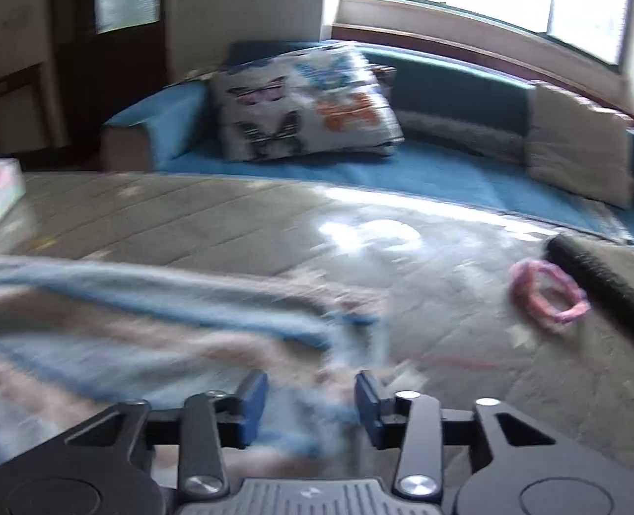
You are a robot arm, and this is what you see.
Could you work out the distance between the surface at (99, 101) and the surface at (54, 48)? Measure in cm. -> 49.4
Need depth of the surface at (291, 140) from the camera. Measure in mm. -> 1178
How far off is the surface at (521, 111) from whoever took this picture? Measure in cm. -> 135.5
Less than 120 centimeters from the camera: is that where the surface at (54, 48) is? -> No.
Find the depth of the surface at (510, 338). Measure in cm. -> 21.3
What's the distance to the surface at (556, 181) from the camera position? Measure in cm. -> 132.4
